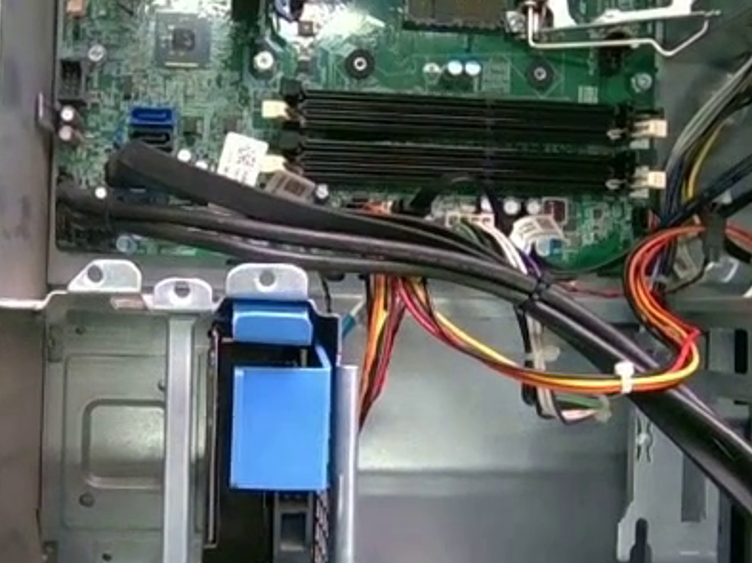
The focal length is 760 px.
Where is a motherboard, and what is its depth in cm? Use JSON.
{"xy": [296, 12], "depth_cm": 30.2}
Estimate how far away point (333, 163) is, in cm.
29.7
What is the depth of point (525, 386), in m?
0.264
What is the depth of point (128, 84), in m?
0.297
